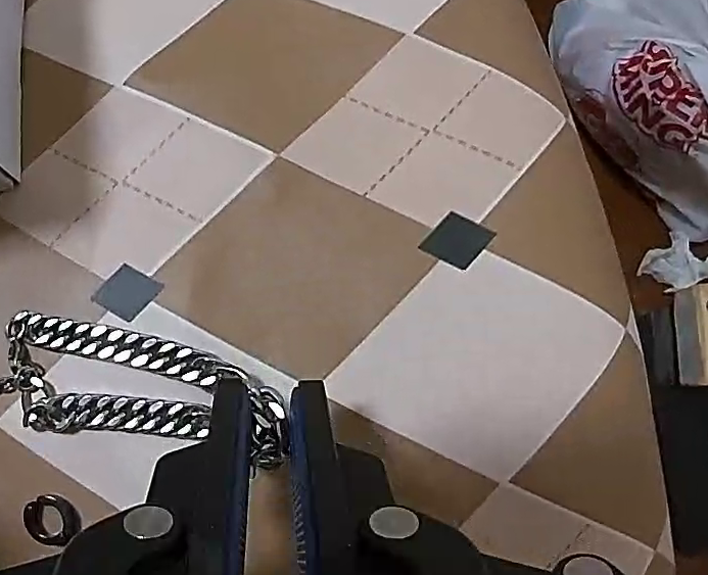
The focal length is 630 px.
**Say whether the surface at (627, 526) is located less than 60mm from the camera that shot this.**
no

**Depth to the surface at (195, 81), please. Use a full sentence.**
The surface at (195, 81) is at a depth of 161mm.

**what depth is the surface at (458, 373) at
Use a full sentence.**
From the lens, the surface at (458, 373) is about 148mm away.

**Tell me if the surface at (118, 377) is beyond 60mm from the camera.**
yes

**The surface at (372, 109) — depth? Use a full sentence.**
The picture puts the surface at (372, 109) at a depth of 161mm.

